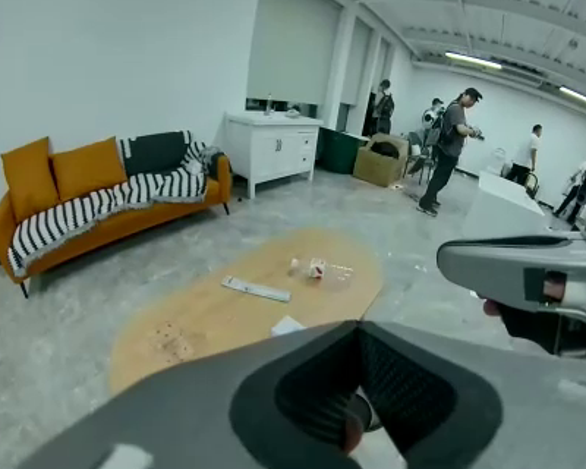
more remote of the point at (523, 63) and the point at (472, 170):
The point at (472, 170).
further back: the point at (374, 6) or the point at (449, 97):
The point at (449, 97).
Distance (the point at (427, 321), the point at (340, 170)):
8 ft.
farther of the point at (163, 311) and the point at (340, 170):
The point at (340, 170).
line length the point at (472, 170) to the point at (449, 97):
6 ft.
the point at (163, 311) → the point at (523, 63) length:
18 ft.
